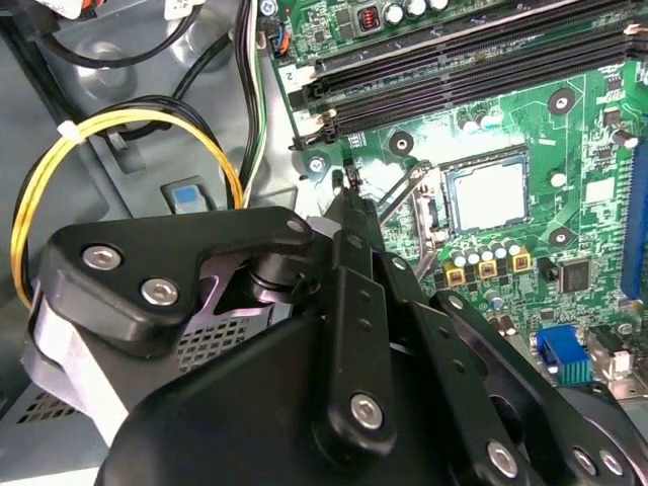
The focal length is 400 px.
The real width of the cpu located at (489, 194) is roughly 38 millimetres.
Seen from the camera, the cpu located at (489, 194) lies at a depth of 202 millimetres.
